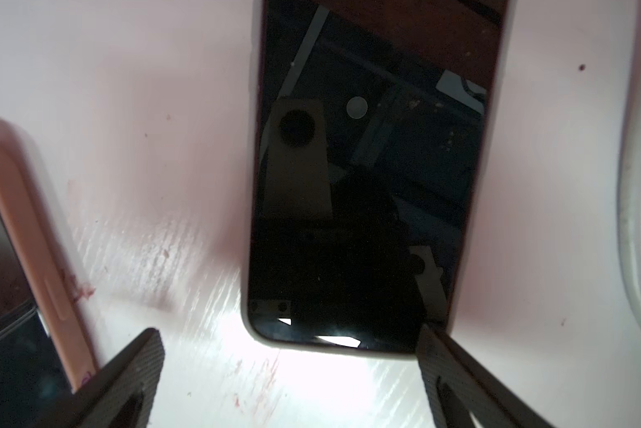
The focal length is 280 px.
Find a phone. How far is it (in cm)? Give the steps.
Location: (382, 24)
Opposite edges: (258, 133), (481, 147)
Span in pixels = sqrt((481 - 258)^2 + (147 - 133)^2) = 223 px
Actual span: about 7.6 cm
Depth = focal length * actual span / span in pixels = 280 * 7.6 / 223 = 9.5 cm
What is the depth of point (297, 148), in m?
0.095
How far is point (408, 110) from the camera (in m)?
0.093
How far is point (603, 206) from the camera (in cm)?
9.7
